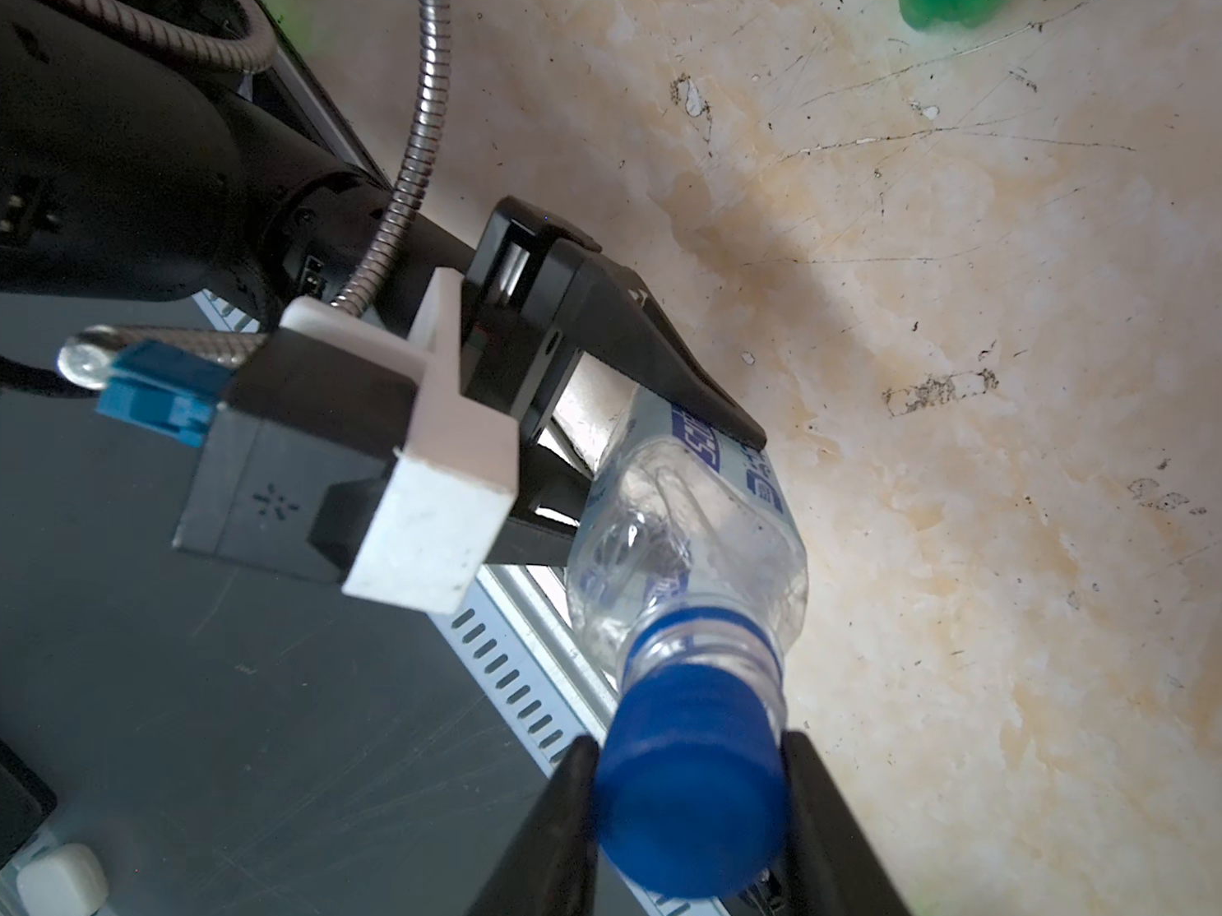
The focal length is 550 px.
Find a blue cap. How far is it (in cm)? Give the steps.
Pixel: (688, 784)
Edge pixels: (594, 781), (784, 781)
Apparent size = 784 - 594 = 190 px
Real size ≈ 2.6 cm
Distance from the camera = focal length × real size / apparent size = 550 × 2.6 / 190 = 7.5 cm
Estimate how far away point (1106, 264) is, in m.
0.276
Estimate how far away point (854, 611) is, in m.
0.312
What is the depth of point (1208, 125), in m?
0.263
